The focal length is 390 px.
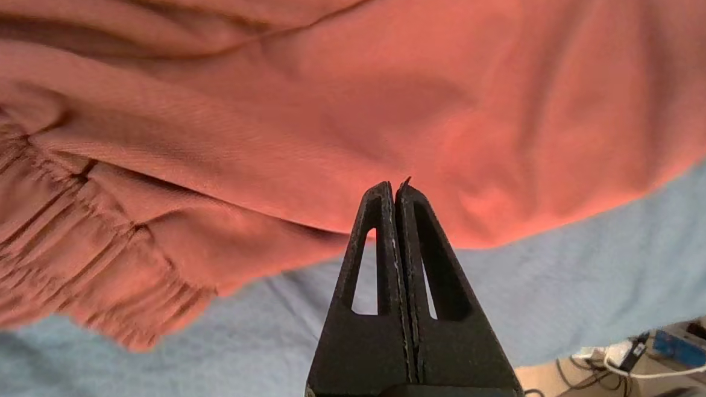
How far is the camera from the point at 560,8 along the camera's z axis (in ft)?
0.712

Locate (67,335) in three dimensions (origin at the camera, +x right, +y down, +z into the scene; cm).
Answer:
(-14.1, 6.8, 19.1)

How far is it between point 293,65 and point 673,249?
43.7cm

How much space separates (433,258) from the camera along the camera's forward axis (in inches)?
3.97

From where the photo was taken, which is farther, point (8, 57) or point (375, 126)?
point (375, 126)

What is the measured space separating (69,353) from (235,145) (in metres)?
0.135

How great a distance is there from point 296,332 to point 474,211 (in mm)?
135

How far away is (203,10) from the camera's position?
16.2 cm

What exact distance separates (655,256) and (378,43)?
0.384 metres

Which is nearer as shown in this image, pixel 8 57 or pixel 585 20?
pixel 8 57

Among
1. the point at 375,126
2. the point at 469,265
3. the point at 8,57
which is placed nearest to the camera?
the point at 8,57

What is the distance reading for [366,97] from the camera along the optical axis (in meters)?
0.200

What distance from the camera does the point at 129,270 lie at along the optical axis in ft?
0.508

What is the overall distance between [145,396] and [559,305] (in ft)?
1.122

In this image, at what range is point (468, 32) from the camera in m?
0.205

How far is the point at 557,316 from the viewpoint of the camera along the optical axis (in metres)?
0.365

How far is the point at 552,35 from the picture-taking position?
0.723 feet

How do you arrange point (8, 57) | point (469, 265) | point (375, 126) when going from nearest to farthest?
point (8, 57) → point (375, 126) → point (469, 265)

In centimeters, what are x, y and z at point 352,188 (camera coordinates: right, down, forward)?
(0.0, -0.5, 20.0)

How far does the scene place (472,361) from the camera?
7.5cm

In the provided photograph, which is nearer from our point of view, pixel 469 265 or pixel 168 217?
pixel 168 217

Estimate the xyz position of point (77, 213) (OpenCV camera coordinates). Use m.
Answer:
(-0.102, 0.006, 0.146)

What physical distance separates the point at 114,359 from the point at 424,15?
23.6 centimetres
